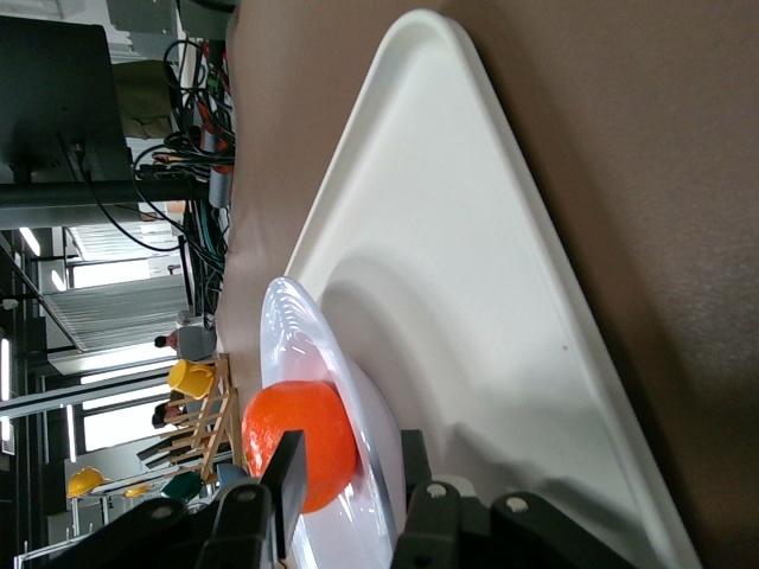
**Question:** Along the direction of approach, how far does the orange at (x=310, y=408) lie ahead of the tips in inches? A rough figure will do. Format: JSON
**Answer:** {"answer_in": 3}

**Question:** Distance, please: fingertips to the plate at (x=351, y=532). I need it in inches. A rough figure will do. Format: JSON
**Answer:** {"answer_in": 6}

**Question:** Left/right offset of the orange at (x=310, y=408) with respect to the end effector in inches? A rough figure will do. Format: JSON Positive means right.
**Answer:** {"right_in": -1}

